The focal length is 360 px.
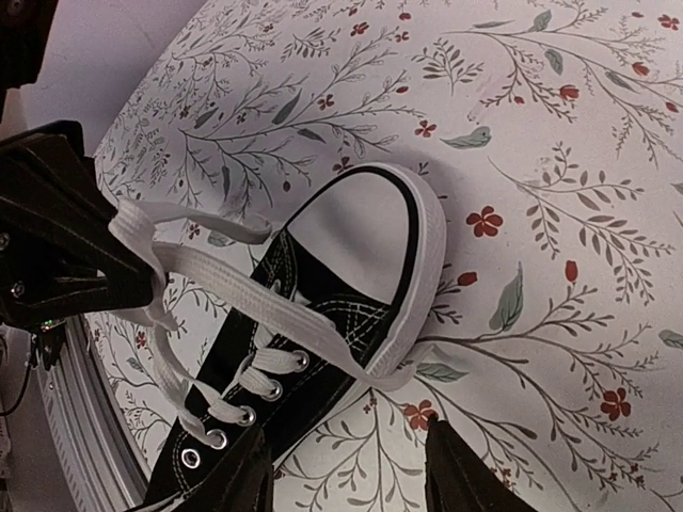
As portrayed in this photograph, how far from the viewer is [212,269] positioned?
4.08 inches

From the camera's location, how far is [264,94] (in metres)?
0.28

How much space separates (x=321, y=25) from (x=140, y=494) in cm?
43.1

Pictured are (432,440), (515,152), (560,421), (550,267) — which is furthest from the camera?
(515,152)

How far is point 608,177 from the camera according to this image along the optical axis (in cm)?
14.0

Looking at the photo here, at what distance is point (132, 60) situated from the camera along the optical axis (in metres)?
0.50

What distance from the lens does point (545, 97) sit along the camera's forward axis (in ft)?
0.55

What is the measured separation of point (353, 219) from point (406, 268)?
0.03 meters

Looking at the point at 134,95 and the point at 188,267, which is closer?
the point at 188,267

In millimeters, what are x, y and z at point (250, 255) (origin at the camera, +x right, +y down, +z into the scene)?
(-60, 1, 231)

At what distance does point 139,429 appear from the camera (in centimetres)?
23.8

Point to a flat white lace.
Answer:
(250, 293)

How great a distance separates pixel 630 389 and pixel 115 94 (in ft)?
2.44

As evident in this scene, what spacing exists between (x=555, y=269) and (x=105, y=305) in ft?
0.58

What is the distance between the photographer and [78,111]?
48.0cm

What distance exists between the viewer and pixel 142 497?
0.22 metres

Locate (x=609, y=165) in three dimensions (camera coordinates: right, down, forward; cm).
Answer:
(13.1, -4.3, 14.1)

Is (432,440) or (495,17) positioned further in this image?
(495,17)
